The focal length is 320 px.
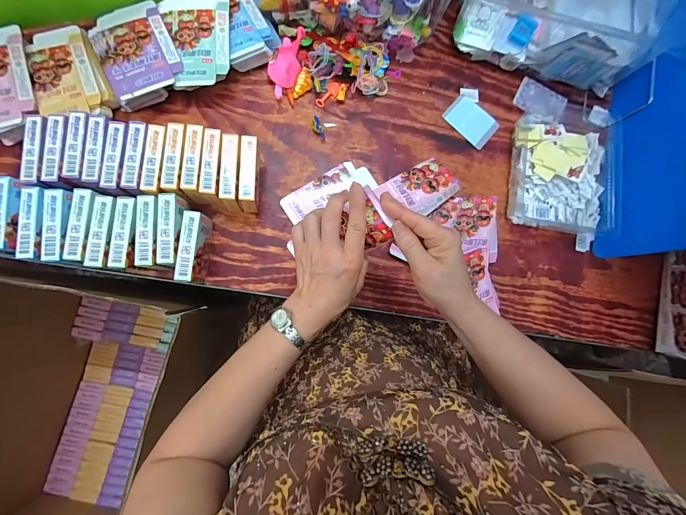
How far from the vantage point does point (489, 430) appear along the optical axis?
0.798ft

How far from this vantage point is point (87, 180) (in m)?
0.405

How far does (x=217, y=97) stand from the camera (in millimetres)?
504

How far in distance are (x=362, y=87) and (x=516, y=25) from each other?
28.9 cm

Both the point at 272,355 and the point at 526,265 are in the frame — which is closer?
the point at 272,355

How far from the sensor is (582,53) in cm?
52.4

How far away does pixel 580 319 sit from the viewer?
1.740 ft

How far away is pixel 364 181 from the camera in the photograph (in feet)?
1.685

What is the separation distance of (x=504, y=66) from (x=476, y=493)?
0.652 m

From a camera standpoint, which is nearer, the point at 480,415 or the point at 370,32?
the point at 480,415

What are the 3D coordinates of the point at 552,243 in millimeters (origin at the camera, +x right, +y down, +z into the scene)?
(352, -24, 541)

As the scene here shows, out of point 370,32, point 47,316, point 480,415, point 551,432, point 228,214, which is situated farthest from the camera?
point 47,316

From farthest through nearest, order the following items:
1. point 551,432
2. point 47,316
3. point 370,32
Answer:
point 47,316 > point 370,32 > point 551,432

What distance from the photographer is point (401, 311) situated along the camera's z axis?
49.6 centimetres

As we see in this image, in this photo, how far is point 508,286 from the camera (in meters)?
0.525

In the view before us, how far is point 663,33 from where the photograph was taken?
0.508 meters

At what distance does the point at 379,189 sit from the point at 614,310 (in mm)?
449

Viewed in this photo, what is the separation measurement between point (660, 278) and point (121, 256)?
84.9 centimetres

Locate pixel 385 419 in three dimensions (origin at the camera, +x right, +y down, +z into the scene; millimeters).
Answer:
(33, 126, 251)

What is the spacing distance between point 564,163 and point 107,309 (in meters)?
0.983

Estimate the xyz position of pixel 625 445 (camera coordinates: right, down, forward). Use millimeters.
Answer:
(270, 180, 309)

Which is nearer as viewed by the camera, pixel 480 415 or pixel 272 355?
pixel 480 415

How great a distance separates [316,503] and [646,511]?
21.4 centimetres
